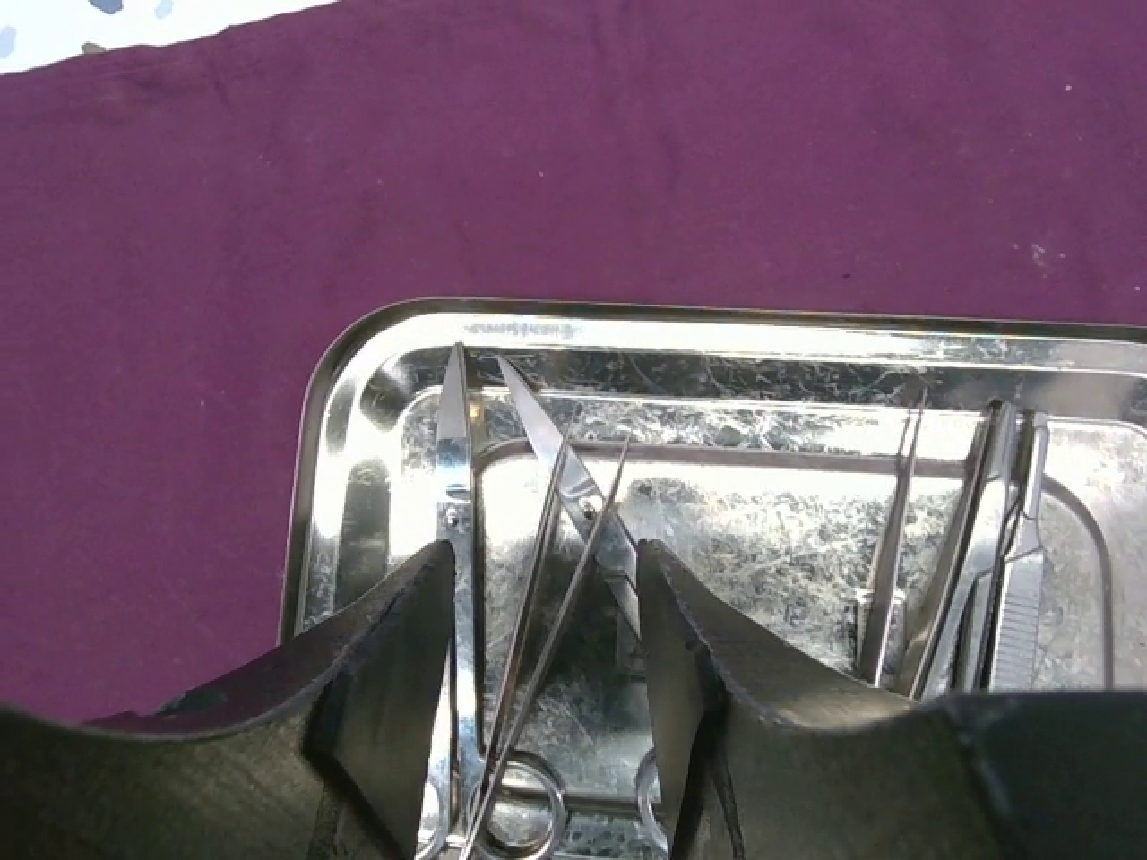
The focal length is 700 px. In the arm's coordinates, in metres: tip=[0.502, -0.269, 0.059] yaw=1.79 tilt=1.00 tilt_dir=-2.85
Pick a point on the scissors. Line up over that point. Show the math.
Scissors: pixel (577, 491)
Going straight down, the gripper lands at: (568, 550)
Gap right in the image ≈ 0.002 m
Gap up in the image ≈ 0.015 m
Image right, in the arm's axes = (cos(yaw), sin(yaw)) = (cos(1.79), sin(1.79)) = (-0.217, 0.976)
Image up, in the arm's axes = (-sin(yaw), cos(yaw)) = (-0.976, -0.217)
Move = gap right * image right + gap up * image up = 0.002 * (-0.217, 0.976) + 0.015 * (-0.976, -0.217) = (-0.015, -0.001) m
Target = tip + move = (0.502, -0.269) + (-0.015, -0.001) = (0.487, -0.270) m
Length of the move = sqrt((-0.015)^2 + (-0.001)^2) = 0.015 m
Lined up before the move (within 0.02 m)? 0.015 < 0.02, so yes
